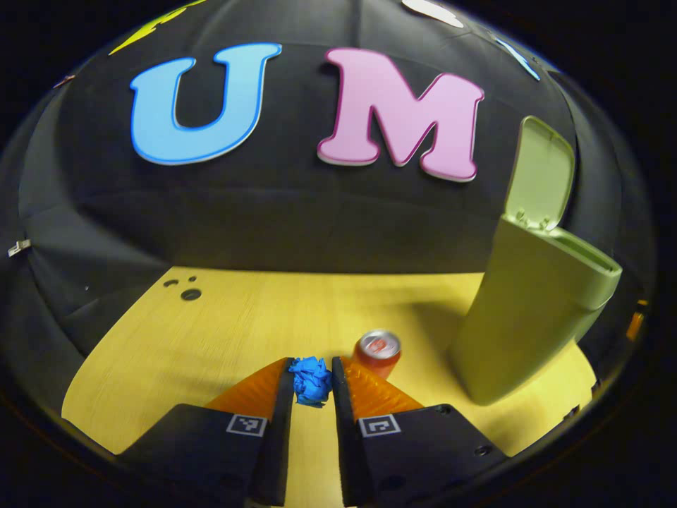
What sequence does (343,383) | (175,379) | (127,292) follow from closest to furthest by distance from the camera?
(343,383) < (175,379) < (127,292)

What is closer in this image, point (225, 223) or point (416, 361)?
point (416, 361)

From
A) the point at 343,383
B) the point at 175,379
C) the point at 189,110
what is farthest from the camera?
the point at 189,110

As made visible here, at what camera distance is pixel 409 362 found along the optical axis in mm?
343

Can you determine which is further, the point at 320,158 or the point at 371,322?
the point at 371,322

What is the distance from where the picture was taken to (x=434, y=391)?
278 mm

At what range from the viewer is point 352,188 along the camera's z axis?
440 millimetres

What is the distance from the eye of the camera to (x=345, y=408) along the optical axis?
0.077 meters

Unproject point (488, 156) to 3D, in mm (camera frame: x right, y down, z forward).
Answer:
(365, -262, 401)

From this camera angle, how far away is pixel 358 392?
9.2 cm

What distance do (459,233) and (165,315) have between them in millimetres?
724

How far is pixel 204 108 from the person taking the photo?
11.06 inches

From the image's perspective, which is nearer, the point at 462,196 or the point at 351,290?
the point at 462,196

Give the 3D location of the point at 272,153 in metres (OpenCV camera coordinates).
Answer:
(-0.119, -0.217, 0.374)

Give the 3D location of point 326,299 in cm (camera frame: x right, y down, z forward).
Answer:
(-2.7, 11.8, 50.5)

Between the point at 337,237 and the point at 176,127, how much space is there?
1.466 ft

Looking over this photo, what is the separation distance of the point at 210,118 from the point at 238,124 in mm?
59

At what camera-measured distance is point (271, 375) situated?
108 millimetres

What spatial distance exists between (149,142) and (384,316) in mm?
657

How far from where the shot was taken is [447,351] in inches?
14.45

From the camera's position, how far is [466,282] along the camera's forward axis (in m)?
0.626

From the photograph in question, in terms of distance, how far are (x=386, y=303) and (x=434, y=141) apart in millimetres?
421

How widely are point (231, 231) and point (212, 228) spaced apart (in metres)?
0.047
